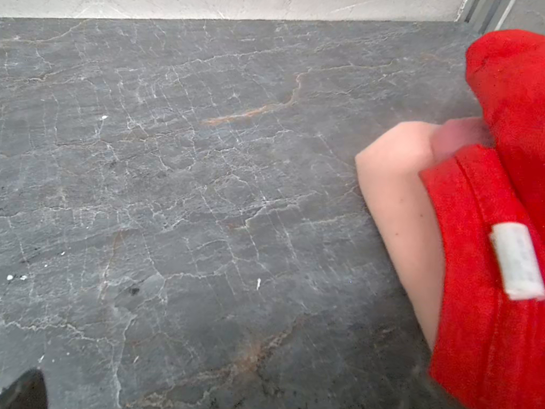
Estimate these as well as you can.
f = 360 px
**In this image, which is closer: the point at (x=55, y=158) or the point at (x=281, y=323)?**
the point at (x=281, y=323)

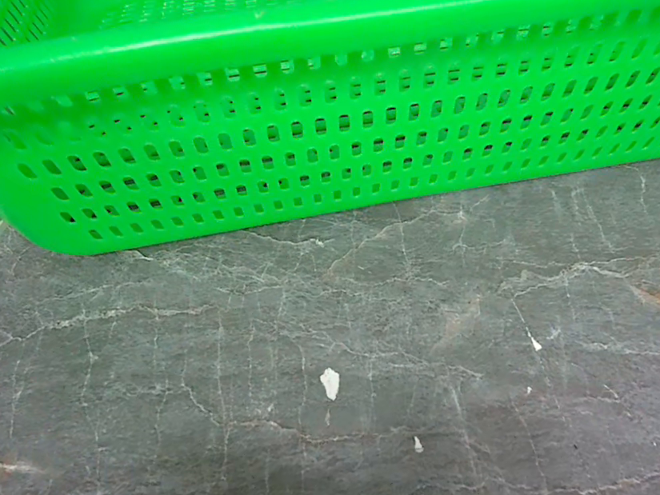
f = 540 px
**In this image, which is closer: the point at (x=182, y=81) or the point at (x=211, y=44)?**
the point at (x=211, y=44)

